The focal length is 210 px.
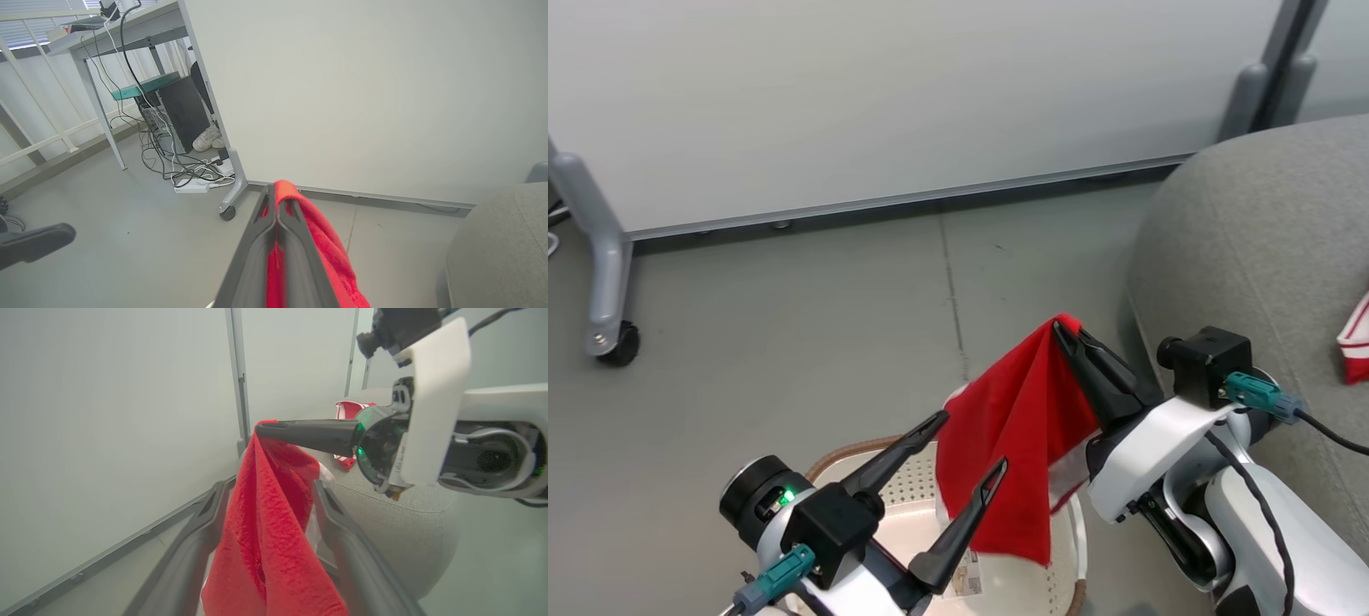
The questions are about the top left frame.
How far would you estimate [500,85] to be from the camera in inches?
17.63

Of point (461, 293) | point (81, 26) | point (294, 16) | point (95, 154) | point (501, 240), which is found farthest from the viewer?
point (95, 154)

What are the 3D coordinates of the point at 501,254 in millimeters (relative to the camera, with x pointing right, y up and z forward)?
(327, -120, 286)

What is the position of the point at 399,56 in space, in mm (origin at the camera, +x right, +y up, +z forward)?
(301, 276, 493)

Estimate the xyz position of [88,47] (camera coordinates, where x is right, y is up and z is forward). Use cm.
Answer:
(-95.6, 64.0, 103.4)

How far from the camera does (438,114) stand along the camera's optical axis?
0.529 metres

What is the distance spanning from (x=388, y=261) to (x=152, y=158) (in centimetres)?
162.0

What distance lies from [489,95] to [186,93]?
66.49 inches

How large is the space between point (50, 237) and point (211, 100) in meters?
0.757

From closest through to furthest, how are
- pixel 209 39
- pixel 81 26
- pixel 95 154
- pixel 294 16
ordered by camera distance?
pixel 294 16
pixel 209 39
pixel 81 26
pixel 95 154

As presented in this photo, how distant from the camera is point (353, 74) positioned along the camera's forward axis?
55.3 cm

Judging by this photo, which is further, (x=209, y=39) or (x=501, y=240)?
(x=209, y=39)

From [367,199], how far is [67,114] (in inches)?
104.52

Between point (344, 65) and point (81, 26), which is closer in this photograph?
point (344, 65)

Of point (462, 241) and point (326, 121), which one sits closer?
point (462, 241)

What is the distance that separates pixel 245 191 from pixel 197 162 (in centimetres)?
54.3

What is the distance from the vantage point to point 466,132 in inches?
20.73

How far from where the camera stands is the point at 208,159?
1.405 metres

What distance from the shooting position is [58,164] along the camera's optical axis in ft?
5.647

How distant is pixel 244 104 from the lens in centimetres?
73.1

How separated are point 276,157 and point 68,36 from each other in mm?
1239

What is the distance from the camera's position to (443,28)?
434 millimetres

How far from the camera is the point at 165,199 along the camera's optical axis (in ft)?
3.573
